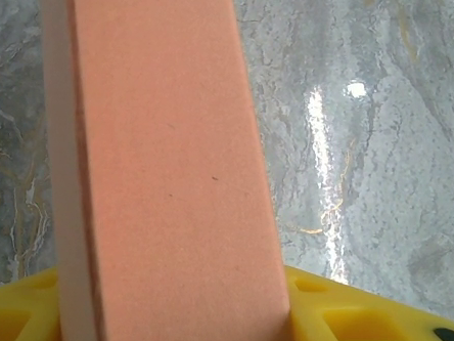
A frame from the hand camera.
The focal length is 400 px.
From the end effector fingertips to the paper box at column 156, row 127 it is 2 in.
